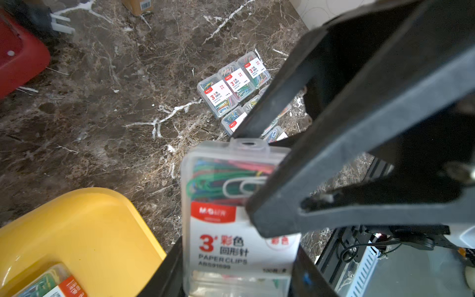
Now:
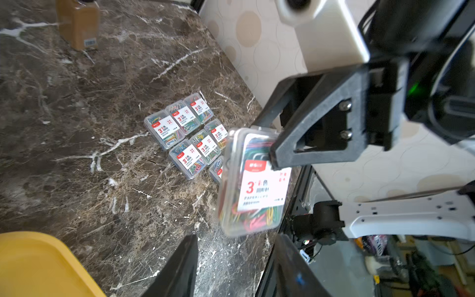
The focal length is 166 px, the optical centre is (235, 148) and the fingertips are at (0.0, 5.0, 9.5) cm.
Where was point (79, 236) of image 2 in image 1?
[146, 194]
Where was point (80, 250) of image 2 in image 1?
[147, 207]
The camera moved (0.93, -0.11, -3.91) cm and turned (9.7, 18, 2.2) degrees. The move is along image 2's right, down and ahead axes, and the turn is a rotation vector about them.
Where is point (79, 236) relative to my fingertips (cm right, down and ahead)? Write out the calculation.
Match in image 1: (146, 194)
Lens distortion: small
With the camera's turn undone = (146, 194) rotated by (-9.7, -18, -2.2) degrees = (53, 251)
Disparity in x = 53 − 79 = -26 px
Pixels from centre = 53 − 235 = -182 px
Depth = (focal length × move right − pixels from centre × move ahead) / disparity = (166 × 0.93 − (-182) × (-3.91)) / (-26) = (154.38 − 711.62) / (-26) = -557.24 / (-26) = 21.4 cm
Right of the camera ≈ -20.1 cm
Down from the camera ≈ 10.7 cm
From the fingertips = (right, down, depth) − fingertips = (-20.1, 10.7, 21.4) − (0.0, 5.0, 9.5) = (-20.1, 5.7, 11.9) cm
Between the fingers? no
